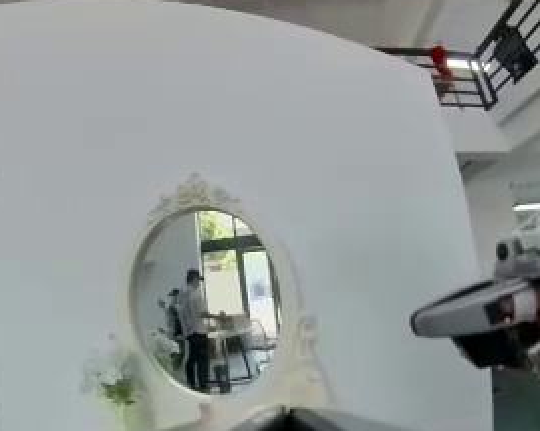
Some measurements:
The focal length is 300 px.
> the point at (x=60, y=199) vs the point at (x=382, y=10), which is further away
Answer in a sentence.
Of the point at (x=60, y=199) and the point at (x=382, y=10), the one farther from the camera is the point at (x=382, y=10).
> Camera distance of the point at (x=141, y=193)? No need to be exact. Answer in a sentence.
The point at (x=141, y=193) lies at roughly 97 cm from the camera.
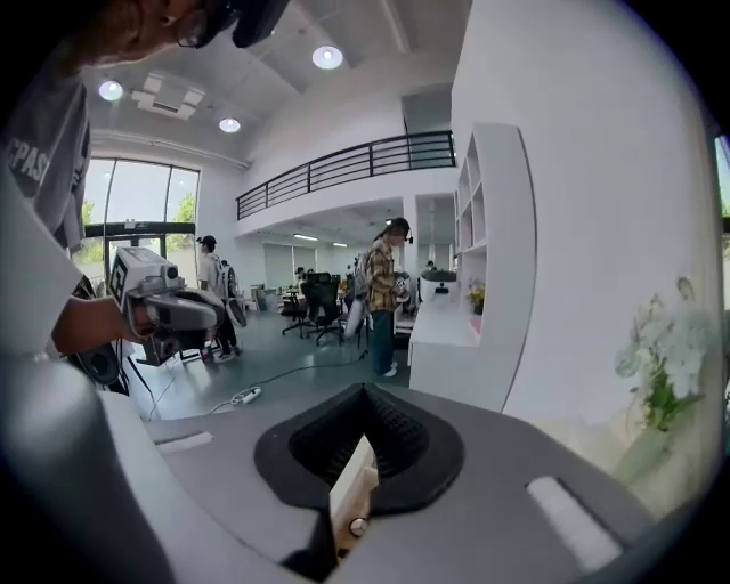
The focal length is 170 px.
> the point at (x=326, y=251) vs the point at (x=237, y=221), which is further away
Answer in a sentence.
Of the point at (x=326, y=251) and the point at (x=237, y=221), the one farther from the camera is the point at (x=326, y=251).
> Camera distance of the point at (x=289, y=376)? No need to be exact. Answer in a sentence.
The point at (x=289, y=376) lies at roughly 175 cm from the camera.
